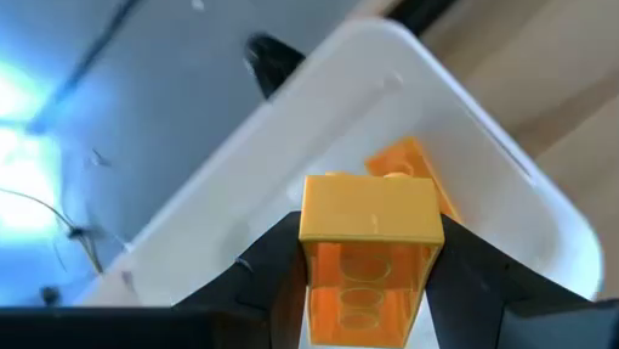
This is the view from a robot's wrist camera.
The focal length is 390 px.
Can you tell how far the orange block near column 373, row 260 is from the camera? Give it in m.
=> 0.09 m
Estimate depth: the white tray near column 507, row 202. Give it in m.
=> 0.21 m
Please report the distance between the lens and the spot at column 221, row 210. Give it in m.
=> 0.24 m
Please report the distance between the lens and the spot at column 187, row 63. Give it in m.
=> 1.42 m
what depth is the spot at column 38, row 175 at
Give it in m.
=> 1.83 m
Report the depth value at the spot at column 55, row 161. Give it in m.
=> 1.78 m
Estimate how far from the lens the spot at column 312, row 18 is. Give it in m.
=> 1.19 m
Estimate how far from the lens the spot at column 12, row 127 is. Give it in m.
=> 1.93 m
